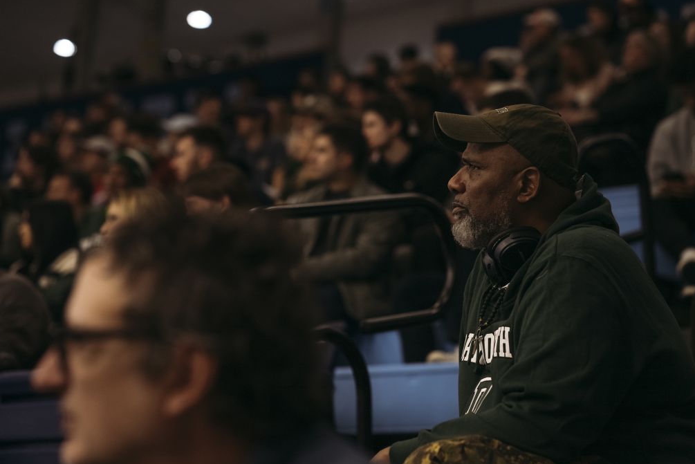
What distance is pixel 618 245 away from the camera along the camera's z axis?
192cm

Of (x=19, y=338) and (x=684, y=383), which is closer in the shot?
(x=684, y=383)

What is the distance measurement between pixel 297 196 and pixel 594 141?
187 cm

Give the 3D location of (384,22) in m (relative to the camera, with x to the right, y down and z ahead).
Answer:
(0.70, -4.01, 17.76)

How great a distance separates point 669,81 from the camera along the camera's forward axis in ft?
18.2

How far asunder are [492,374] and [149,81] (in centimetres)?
1296

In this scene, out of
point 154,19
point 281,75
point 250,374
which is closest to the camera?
point 250,374

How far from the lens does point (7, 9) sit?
18723 millimetres

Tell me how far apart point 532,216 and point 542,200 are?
5cm

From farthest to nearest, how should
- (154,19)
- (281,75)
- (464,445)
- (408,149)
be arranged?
(154,19) → (281,75) → (408,149) → (464,445)

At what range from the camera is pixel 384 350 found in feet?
13.6

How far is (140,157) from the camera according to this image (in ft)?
19.6

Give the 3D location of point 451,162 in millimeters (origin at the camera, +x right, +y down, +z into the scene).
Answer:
(571, -380, 5099)

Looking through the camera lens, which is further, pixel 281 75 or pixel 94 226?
pixel 281 75

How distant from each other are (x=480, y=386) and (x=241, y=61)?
613 inches

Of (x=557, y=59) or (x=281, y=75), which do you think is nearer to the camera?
(x=557, y=59)

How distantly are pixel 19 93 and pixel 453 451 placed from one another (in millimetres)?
23408

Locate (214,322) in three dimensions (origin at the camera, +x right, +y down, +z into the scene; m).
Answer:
(-0.15, 0.10, 1.01)

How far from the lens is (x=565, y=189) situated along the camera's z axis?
2.20 m

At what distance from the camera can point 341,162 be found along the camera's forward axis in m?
4.69

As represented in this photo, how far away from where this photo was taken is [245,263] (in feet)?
3.46

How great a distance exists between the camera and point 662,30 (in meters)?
6.67

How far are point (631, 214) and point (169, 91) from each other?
33.1 feet
